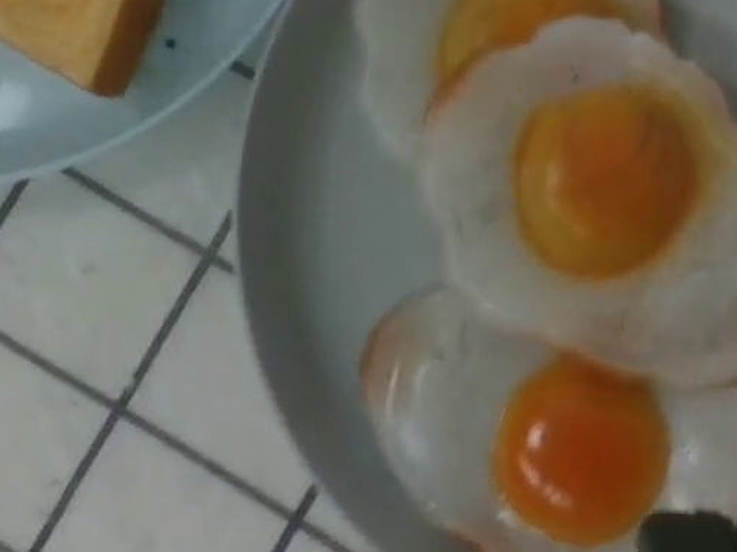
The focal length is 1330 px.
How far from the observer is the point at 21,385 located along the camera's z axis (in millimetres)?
308

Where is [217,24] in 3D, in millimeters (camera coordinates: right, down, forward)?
(-35, -58, 308)

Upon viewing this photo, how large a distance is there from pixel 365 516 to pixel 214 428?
4.4cm

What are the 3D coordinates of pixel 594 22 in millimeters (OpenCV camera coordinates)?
(48, -54, 285)

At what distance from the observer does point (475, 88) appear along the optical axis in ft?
0.92

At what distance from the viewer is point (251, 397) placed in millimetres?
303

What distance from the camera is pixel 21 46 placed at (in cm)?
29.3

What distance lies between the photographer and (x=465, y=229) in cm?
28.0

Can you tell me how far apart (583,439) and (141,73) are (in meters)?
0.13

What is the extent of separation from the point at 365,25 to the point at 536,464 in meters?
0.10

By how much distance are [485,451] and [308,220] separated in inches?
2.57

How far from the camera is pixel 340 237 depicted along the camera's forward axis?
0.30 meters

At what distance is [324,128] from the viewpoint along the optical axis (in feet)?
0.98

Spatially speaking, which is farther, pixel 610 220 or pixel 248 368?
pixel 248 368

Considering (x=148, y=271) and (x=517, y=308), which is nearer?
(x=517, y=308)

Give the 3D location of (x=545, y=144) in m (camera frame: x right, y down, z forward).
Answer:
(0.037, -0.028, 0.278)

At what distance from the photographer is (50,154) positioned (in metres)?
0.30

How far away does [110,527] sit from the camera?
0.30m

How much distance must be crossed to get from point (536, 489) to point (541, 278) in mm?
45

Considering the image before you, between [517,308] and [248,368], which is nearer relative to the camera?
[517,308]

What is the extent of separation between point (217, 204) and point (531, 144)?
7.5 cm
